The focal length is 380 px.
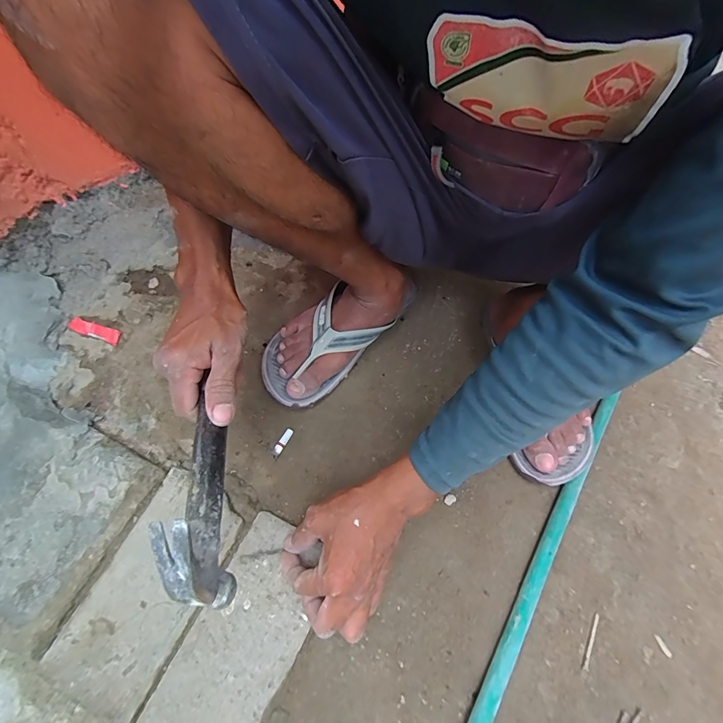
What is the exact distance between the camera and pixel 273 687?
333 mm

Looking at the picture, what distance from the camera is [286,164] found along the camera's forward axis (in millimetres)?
244

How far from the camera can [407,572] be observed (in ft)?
1.279

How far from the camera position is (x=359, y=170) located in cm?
27.1

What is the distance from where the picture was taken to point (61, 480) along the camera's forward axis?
15.75 inches

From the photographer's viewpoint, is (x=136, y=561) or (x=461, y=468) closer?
(x=461, y=468)

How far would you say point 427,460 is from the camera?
1.027 ft

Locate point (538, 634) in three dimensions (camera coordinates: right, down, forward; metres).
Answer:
(0.173, 0.268, 0.368)

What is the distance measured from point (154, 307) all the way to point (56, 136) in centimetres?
28.4

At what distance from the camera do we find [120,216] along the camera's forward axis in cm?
61.4

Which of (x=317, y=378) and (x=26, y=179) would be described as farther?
(x=26, y=179)

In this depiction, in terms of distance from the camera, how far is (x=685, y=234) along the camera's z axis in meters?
0.218

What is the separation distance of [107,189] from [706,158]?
0.764 metres

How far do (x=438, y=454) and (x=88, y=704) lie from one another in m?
0.374

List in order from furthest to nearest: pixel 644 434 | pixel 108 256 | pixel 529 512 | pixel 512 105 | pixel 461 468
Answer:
pixel 108 256 → pixel 644 434 → pixel 529 512 → pixel 461 468 → pixel 512 105

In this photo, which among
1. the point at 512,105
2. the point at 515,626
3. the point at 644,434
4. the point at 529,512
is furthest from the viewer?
the point at 644,434

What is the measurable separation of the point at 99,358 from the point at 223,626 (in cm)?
37.0

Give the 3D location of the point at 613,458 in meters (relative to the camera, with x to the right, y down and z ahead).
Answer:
(0.320, 0.124, 0.477)

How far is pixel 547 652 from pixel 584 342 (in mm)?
306

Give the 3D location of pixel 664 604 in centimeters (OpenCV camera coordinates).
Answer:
(31.3, 25.2, 38.9)

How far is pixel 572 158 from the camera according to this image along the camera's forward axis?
11.38 inches

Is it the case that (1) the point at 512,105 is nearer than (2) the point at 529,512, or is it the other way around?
(1) the point at 512,105

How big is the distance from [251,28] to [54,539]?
18.42 inches
